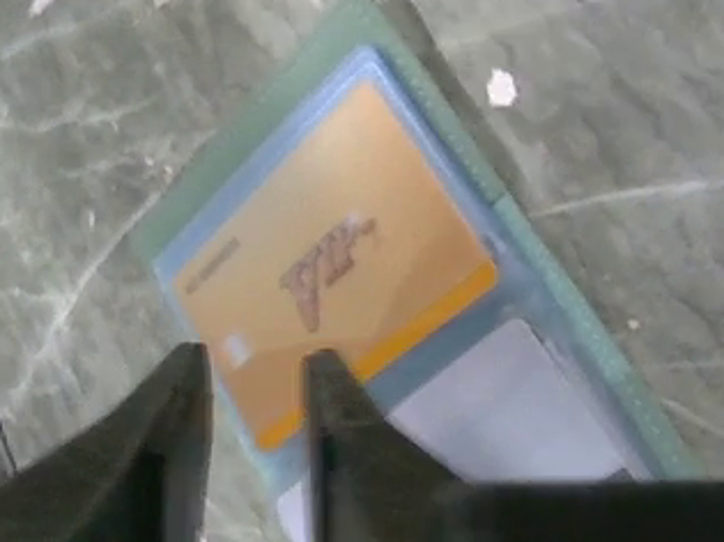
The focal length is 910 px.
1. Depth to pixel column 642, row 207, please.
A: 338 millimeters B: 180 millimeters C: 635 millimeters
B
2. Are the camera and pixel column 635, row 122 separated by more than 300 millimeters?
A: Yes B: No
B
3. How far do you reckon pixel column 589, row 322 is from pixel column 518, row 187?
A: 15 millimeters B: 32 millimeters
B
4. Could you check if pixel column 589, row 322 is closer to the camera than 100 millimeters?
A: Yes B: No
B
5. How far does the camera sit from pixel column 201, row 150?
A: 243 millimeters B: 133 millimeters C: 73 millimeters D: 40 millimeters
A
